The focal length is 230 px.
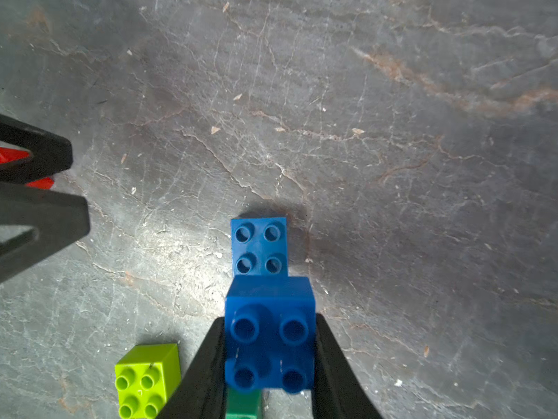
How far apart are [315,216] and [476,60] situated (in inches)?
4.85

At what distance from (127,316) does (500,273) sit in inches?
9.28

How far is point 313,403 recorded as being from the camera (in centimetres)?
6.3

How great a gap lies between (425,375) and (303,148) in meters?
0.147

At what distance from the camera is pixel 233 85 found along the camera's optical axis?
146mm

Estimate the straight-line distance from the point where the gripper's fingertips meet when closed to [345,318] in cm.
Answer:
7.1

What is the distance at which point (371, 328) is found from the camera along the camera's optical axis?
0.488ft

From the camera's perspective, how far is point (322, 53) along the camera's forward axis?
0.142 metres

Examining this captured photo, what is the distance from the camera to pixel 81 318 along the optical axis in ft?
0.525

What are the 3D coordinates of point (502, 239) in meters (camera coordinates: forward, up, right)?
(0.142, -0.016, 0.128)

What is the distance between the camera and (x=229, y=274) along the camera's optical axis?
0.152 metres

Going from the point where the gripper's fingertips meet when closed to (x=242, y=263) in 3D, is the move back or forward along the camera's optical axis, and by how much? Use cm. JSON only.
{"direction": "forward", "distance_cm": 3.2}

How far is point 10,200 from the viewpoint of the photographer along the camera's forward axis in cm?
6.8

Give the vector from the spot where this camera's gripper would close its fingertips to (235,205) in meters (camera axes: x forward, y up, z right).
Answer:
(0.053, 0.051, -0.024)

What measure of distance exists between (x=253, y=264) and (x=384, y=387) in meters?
0.110

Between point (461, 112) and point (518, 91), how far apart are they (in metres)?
0.031

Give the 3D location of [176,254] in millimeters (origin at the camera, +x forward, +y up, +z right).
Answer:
(154, -27, -68)

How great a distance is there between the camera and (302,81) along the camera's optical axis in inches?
5.65

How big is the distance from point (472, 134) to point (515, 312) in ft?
0.323

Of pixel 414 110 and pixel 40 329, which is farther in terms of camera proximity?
pixel 40 329

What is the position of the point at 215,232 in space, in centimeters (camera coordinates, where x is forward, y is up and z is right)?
(15.1, -1.4, -4.2)

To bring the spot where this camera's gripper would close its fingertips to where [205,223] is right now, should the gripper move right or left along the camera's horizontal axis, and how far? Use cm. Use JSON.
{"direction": "left", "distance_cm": 4.4}

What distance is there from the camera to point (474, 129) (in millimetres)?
140
